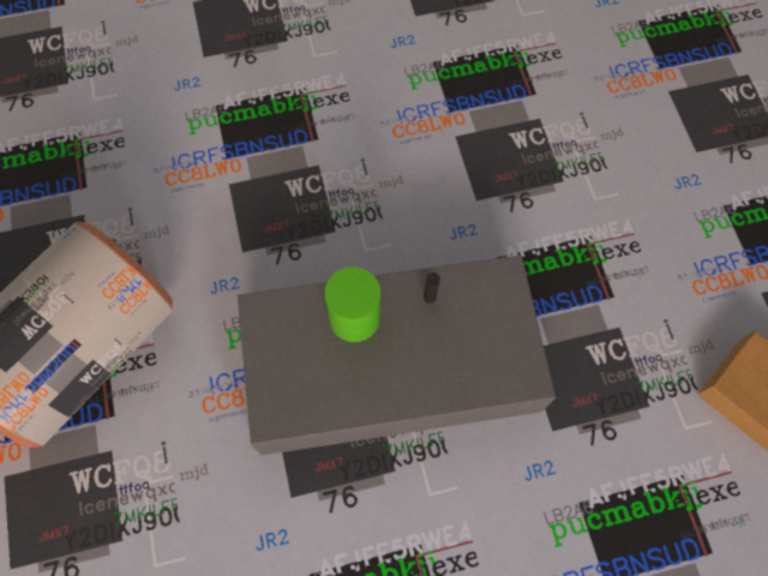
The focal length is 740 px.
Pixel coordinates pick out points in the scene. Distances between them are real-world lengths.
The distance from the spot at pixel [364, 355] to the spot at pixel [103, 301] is 5.6 in.
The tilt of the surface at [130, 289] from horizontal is 45 degrees.
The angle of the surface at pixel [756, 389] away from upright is 90 degrees.
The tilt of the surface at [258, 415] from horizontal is 0 degrees.
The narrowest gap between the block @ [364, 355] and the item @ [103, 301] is 1.5 in.
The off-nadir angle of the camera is 21 degrees.
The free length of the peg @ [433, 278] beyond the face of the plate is 1.1 in.
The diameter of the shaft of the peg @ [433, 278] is 0.3 in.
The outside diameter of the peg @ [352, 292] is 1.1 in.
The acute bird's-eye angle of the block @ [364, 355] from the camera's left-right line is 9 degrees.
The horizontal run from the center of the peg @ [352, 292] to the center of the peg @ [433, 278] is 1.8 in.
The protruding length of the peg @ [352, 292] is 1.6 in.
